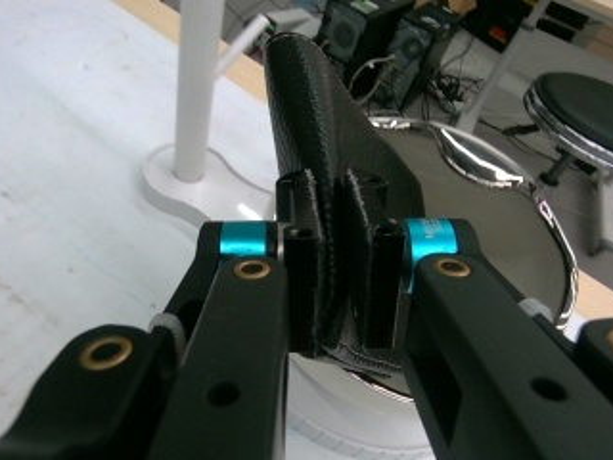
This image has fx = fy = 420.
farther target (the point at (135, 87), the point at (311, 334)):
point at (135, 87)
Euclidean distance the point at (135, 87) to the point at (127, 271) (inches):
7.2
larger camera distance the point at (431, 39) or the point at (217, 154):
point at (431, 39)
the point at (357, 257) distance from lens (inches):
3.7
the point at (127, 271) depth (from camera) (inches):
9.1
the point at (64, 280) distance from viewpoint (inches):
8.6
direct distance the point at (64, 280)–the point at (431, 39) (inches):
61.5
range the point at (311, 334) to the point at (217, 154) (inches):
8.8
